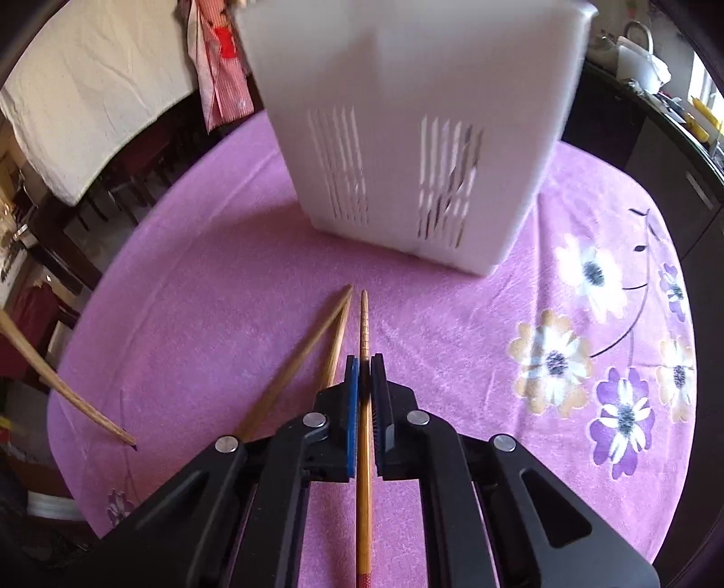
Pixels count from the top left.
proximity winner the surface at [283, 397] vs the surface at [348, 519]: The surface at [348, 519].
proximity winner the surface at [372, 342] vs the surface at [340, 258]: The surface at [372, 342].
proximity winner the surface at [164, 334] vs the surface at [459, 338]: The surface at [459, 338].
